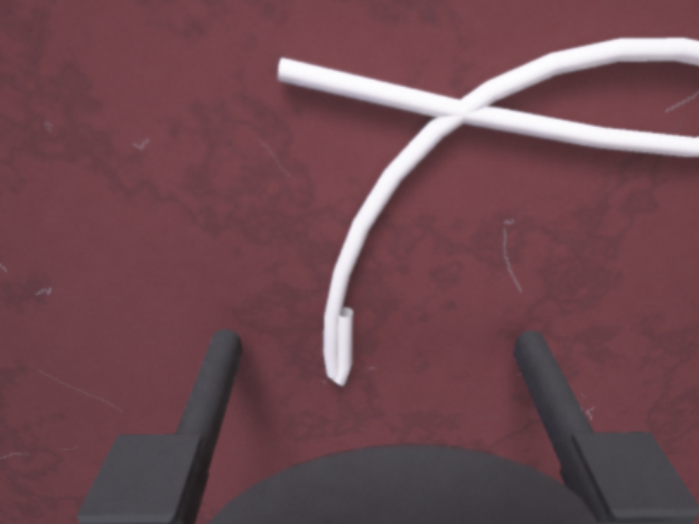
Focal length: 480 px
The surface at x=392, y=413: less than 34 centimetres from camera?
Yes.
Would you say the surface at x=611, y=313 is behind the surface at x=134, y=187, depth-wise, from the camera's view?
Yes.
What's the z-distance of the surface at x=171, y=342 from the camera? No need to be exact. Say it as you would aloud.
Fifteen centimetres.
Depth of the surface at x=575, y=79 from the viewer? No need to be exact. Say it as you would aloud.
Eleven centimetres.
Depth reading at the surface at x=275, y=135? No need to be exact. Say it as you would aloud.
Twelve centimetres.
